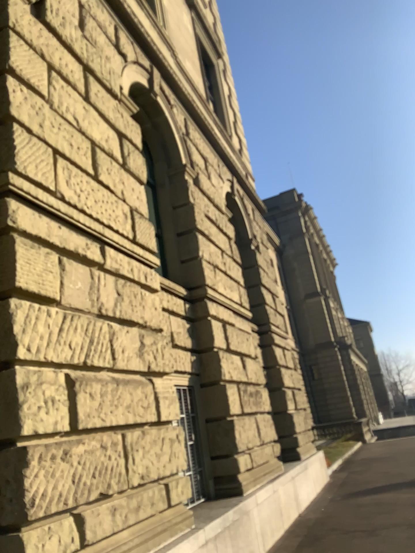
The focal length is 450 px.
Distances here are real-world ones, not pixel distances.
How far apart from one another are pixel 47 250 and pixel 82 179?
3.70ft

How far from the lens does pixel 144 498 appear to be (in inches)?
159

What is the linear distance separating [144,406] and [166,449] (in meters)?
0.58

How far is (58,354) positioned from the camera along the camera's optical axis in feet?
11.5

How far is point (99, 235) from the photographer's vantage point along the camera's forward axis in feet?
15.1

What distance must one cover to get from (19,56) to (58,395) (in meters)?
3.07

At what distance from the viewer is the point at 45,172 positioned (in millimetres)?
3984

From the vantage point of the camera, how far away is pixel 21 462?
9.64 feet

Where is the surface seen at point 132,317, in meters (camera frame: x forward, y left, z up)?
(4.73, 0.78, -0.49)

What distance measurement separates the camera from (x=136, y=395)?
4.38 meters

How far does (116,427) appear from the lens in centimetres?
395

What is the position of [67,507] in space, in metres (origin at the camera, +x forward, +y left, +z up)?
(3.12, 0.96, -1.63)

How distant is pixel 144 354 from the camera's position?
4758mm

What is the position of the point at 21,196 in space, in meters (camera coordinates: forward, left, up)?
(3.58, 1.46, 0.59)

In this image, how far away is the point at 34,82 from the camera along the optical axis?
4.31 metres
